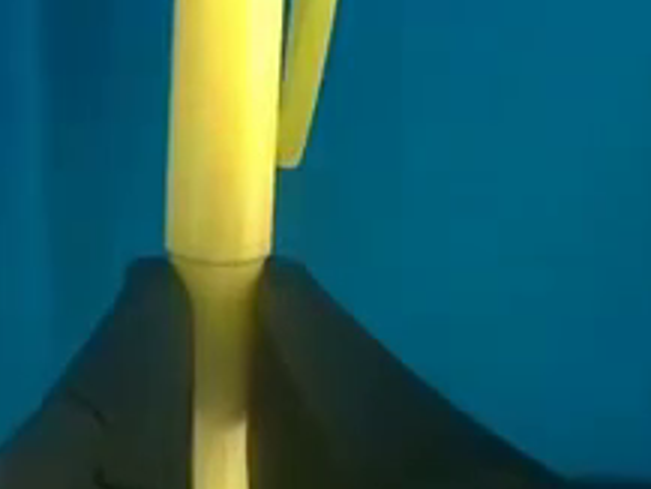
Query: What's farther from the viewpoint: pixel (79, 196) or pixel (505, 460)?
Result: pixel (79, 196)
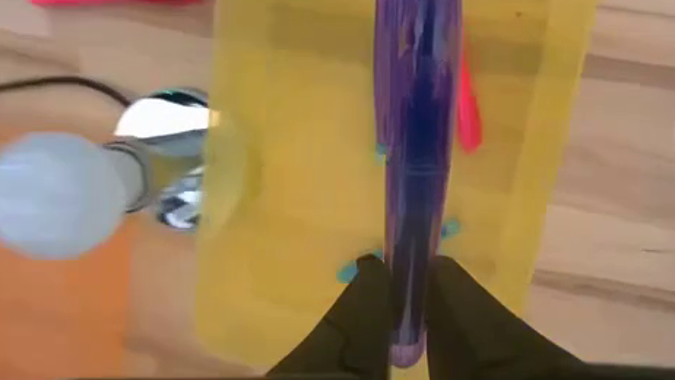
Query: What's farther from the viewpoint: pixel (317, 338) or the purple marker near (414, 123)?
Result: the purple marker near (414, 123)
